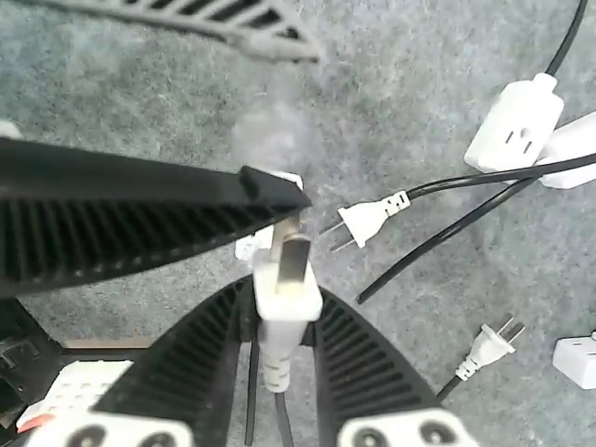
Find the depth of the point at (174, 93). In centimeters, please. 21.7 cm
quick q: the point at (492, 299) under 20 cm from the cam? Nope
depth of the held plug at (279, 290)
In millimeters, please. 114 mm
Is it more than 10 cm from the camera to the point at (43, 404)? Yep
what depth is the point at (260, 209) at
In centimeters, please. 10.6 cm
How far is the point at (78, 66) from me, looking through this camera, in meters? 0.209 m
